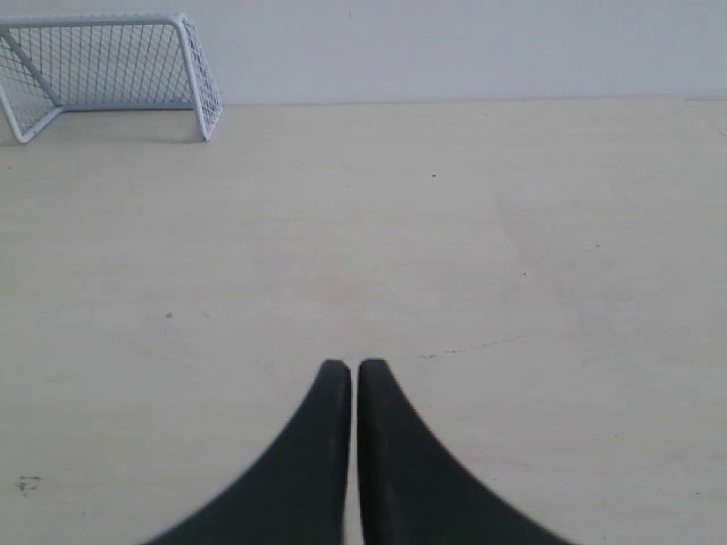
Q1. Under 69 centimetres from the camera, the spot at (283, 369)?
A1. yep

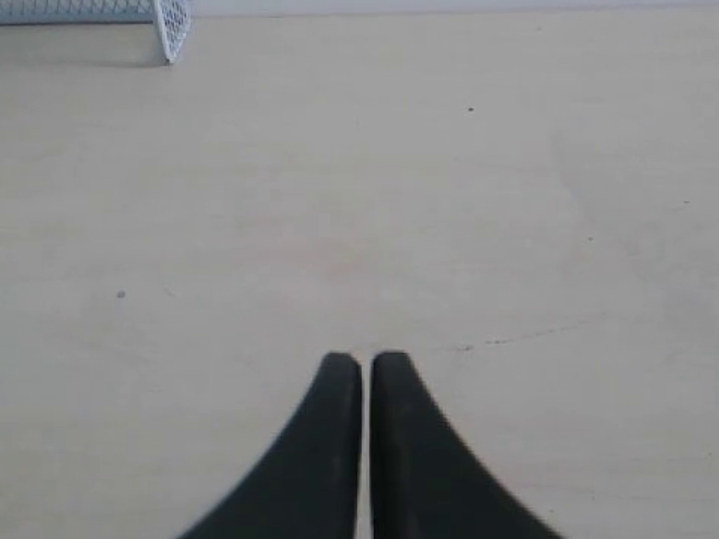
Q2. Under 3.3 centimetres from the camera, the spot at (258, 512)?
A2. nope

